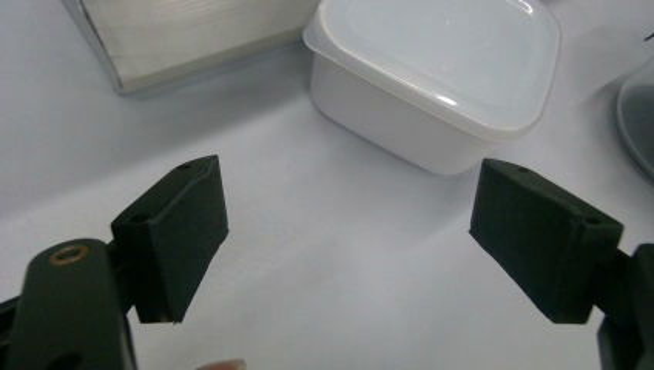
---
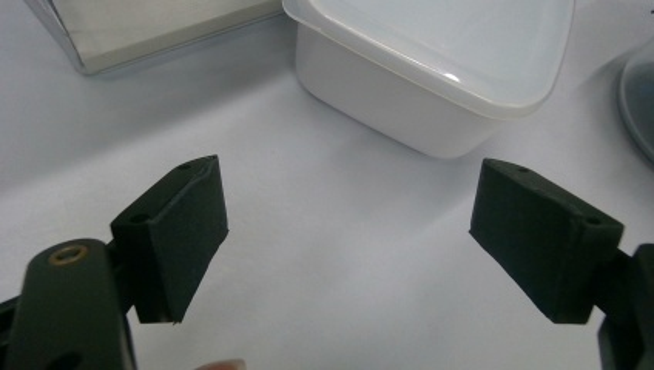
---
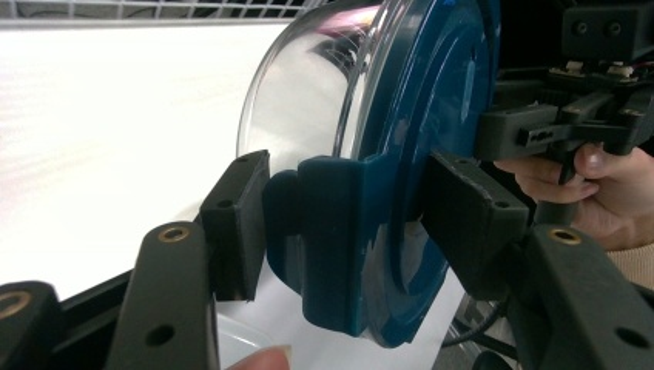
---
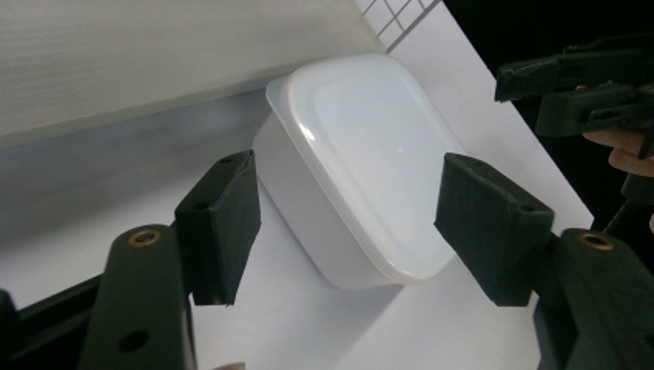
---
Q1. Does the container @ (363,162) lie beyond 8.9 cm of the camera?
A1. yes

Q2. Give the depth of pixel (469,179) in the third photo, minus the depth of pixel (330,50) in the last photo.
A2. -18.2 cm

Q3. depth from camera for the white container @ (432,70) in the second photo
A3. 13.7 cm

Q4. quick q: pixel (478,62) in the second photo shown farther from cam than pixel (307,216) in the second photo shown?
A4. no

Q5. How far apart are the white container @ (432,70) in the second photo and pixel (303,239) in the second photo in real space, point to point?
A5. 9.7 cm

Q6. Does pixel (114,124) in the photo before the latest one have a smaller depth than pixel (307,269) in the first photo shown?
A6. no

